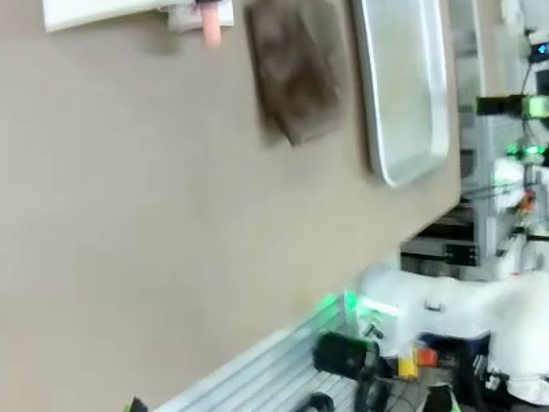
Operator: Tell me the distance between the camera and the surface at (x=189, y=300). Give it in millimeters.
Robot: 440 mm
Operator: Tell me the distance between the camera and the surface at (x=84, y=287). Give it in millimeters.
Robot: 354 mm
Operator: Tell me the distance between the camera and the surface at (x=517, y=25). Give it in millimeters.
Robot: 2188 mm
Operator: Tell me the distance between the camera and the surface at (x=166, y=172). Give it in millimeters.
Robot: 412 mm
